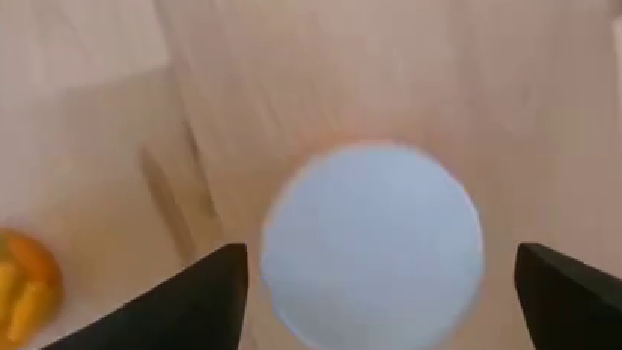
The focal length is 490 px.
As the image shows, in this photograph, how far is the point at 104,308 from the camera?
16.7 centimetres

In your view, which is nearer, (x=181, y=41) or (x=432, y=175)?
(x=432, y=175)

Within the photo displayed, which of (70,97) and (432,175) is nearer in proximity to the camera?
(432,175)

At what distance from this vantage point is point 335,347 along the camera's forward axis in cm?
9.7

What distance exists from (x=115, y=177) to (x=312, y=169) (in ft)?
0.296

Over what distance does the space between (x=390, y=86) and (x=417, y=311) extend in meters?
0.081

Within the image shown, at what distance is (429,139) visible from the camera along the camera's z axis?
158mm

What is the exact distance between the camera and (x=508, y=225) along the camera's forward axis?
0.163 meters

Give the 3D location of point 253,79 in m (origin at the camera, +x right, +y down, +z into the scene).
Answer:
(-0.018, -0.030, 0.155)

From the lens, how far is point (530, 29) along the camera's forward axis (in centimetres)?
15.3

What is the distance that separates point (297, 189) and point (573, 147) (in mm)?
112

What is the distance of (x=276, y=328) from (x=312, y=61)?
9.1cm

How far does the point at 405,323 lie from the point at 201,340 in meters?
0.041

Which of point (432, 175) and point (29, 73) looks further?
point (29, 73)

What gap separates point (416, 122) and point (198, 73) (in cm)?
7.1

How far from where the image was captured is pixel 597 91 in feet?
0.512

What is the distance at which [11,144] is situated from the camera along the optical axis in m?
0.158

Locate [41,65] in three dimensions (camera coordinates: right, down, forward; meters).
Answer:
(-0.083, -0.034, 0.155)

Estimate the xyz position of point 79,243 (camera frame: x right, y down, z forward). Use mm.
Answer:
(-76, 23, 163)

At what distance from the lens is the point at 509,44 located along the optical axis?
0.154m

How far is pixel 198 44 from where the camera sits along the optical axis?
0.154 meters
